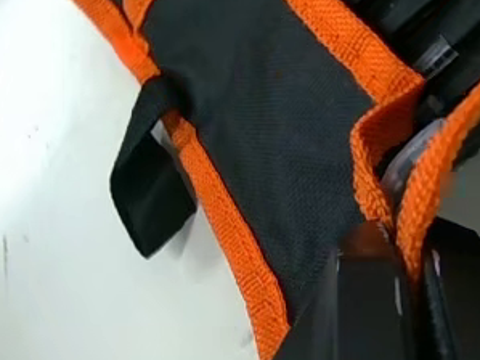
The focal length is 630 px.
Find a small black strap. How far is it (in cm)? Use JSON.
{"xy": [150, 188], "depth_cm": 17.4}
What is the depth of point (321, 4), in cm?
13.8
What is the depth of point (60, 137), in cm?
24.2
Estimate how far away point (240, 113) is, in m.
0.155
